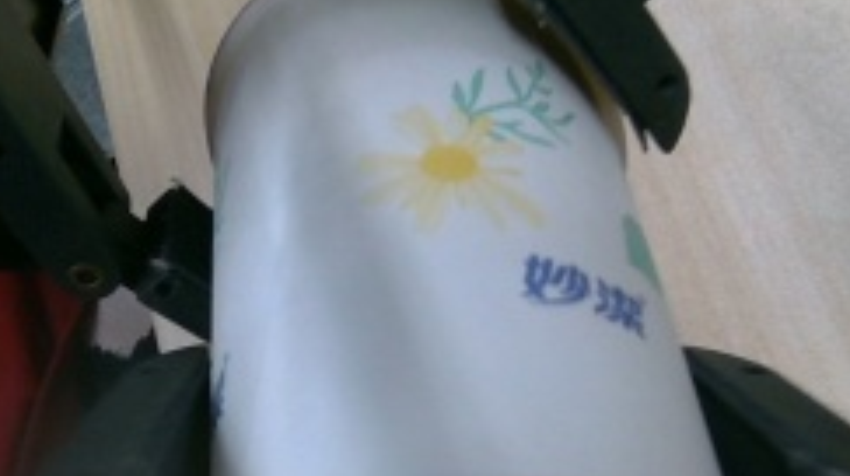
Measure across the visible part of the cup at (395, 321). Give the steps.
Actual size ≈ 4.4 cm
Edges: (216, 323), (671, 320)
Size in the image = √((671 - 216)² + (323 - 320)²) = 455 px
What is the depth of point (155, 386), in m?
0.076
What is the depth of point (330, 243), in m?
0.068
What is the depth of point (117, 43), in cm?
23.4
